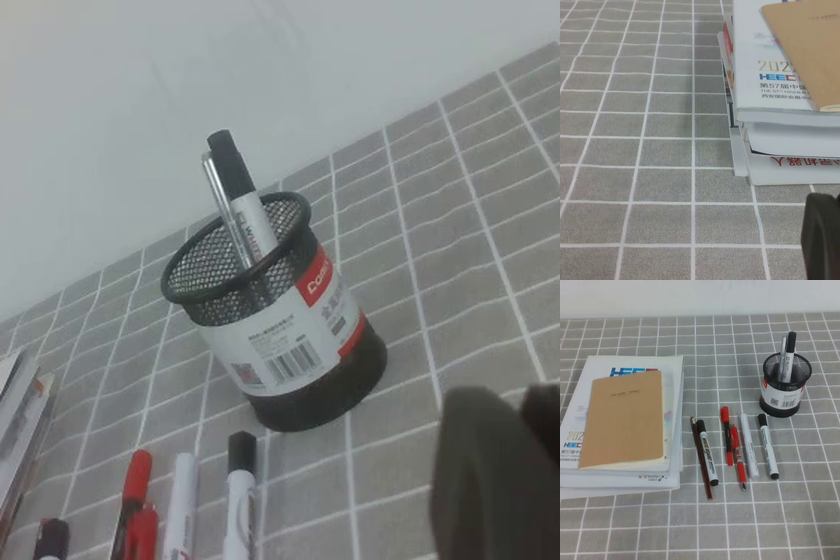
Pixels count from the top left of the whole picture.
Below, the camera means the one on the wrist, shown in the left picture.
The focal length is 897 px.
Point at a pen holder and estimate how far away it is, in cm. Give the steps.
Pixel: (273, 311)
Endpoints: (213, 352), (342, 282)
Size in the image = sqrt((342 - 213)**2 + (352 - 282)**2) = 147 px
Actual size ~ 7.5 cm
Depth = focal length * actual size / size in the image = 897 * 7.5 / 147 = 45.8 cm
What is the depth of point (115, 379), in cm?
66.1
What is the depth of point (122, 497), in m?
0.50
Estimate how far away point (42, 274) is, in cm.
89.3
